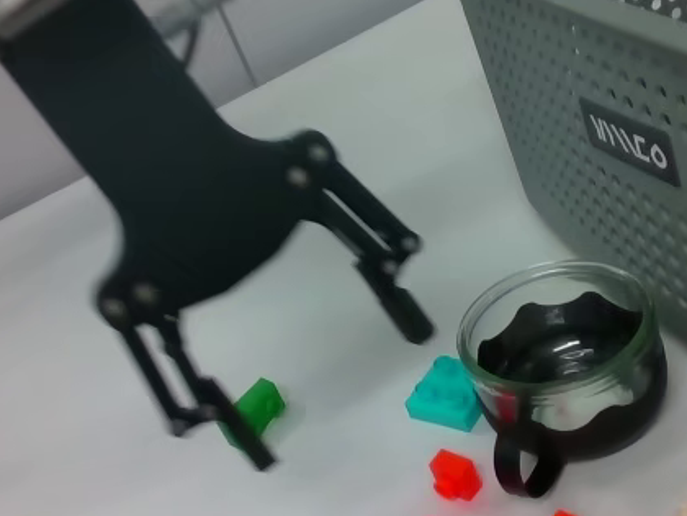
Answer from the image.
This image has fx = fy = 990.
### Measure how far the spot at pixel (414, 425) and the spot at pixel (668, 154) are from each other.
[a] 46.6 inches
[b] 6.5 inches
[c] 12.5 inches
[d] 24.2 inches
b

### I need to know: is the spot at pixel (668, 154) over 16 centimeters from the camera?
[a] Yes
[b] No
a

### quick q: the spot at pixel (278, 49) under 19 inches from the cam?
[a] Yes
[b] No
b

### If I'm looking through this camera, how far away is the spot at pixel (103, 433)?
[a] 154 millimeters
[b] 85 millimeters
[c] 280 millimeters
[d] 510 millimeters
d

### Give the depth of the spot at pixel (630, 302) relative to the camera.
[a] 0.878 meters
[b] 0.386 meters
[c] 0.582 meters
b

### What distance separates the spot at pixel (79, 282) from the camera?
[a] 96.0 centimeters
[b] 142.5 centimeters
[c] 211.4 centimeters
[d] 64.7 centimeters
d

